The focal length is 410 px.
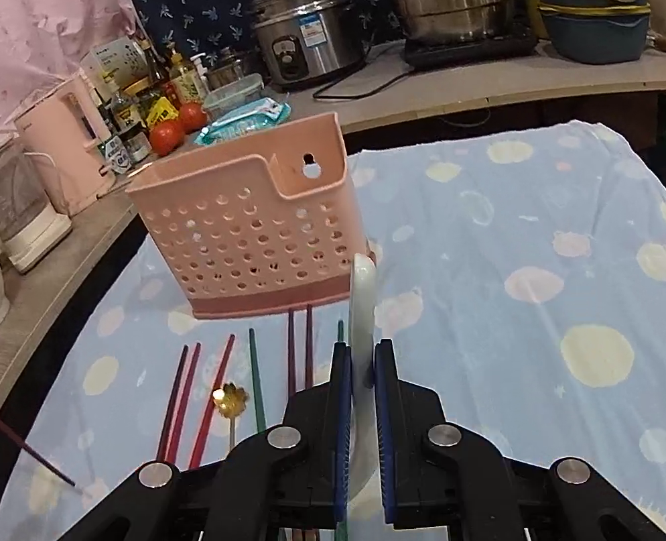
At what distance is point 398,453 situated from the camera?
2.79 inches

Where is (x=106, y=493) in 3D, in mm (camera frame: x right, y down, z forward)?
(-190, 184, 271)

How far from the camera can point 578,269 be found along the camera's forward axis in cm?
30.0

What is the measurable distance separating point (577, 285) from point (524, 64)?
57.7 centimetres

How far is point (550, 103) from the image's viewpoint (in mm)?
596

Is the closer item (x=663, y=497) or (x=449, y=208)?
(x=663, y=497)

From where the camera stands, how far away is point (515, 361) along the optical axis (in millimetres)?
259

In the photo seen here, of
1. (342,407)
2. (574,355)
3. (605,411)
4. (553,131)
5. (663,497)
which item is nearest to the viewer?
(342,407)

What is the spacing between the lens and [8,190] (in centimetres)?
57.0

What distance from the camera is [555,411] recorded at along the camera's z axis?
0.22 m

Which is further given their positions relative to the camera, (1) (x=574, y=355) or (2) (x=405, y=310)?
(2) (x=405, y=310)

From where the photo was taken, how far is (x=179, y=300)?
435mm

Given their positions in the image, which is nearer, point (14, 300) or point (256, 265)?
point (256, 265)

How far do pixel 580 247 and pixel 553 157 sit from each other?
6.92 inches

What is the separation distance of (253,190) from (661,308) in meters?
0.33

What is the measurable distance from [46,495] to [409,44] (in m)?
0.99

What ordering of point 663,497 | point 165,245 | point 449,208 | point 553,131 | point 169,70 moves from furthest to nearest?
point 169,70
point 553,131
point 449,208
point 165,245
point 663,497

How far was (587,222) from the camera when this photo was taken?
0.34m

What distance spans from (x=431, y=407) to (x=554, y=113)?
0.71 m

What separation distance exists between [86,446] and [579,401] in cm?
40.6

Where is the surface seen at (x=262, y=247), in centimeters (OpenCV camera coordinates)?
(-5.8, -1.9, 33.8)

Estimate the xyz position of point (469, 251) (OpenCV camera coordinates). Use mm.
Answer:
(122, -16, 358)

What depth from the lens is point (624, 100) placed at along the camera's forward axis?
59.8 centimetres
